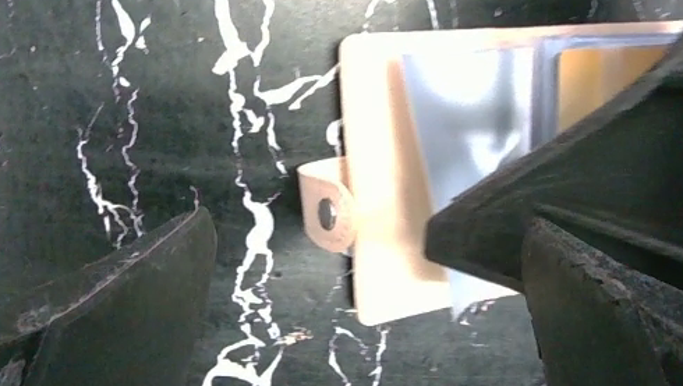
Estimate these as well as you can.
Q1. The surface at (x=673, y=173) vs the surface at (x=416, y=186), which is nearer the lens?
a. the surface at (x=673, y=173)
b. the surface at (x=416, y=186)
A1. a. the surface at (x=673, y=173)

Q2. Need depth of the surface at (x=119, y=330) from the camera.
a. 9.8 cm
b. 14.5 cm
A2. a. 9.8 cm

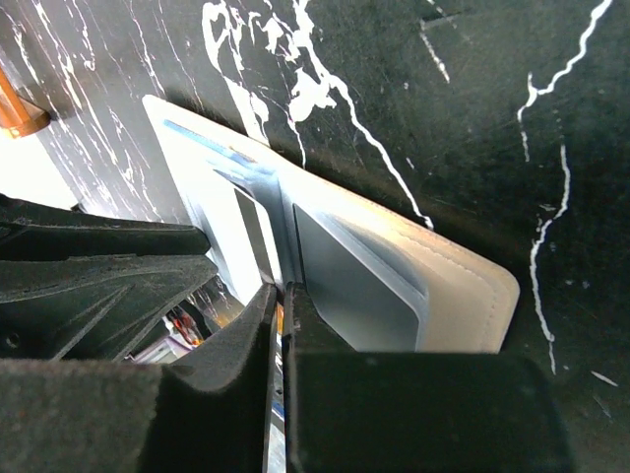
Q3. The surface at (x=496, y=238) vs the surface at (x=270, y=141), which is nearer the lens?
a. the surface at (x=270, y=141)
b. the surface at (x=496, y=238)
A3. b. the surface at (x=496, y=238)

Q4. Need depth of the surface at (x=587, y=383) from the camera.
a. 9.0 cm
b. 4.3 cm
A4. a. 9.0 cm

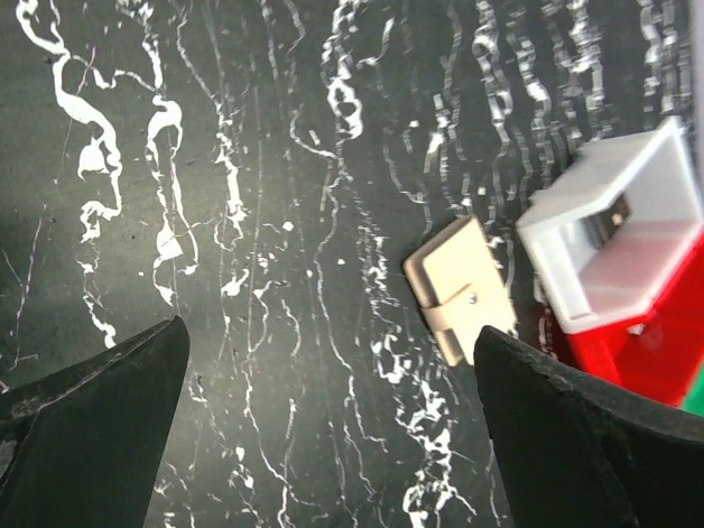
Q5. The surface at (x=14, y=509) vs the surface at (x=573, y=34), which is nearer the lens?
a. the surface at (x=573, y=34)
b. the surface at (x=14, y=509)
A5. b. the surface at (x=14, y=509)

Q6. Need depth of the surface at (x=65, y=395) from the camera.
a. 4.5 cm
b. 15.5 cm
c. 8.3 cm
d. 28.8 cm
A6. c. 8.3 cm

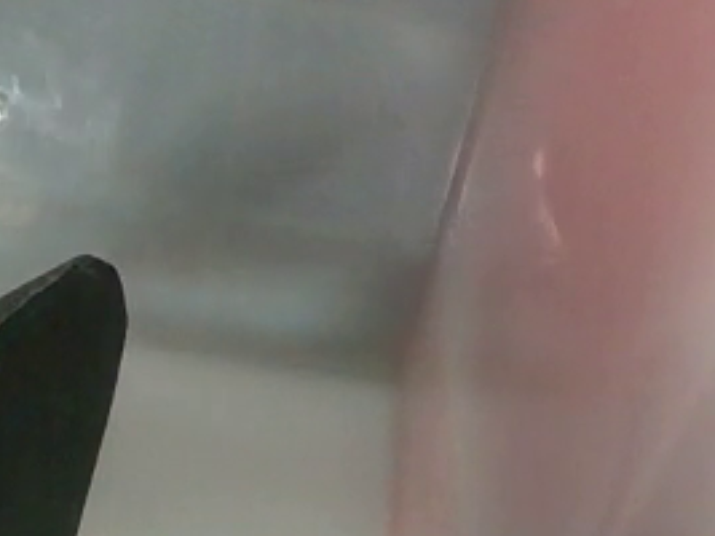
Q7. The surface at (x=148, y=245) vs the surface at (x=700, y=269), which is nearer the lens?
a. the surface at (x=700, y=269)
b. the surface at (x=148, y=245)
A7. a. the surface at (x=700, y=269)

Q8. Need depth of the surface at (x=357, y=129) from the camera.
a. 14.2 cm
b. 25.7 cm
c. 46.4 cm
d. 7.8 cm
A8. a. 14.2 cm

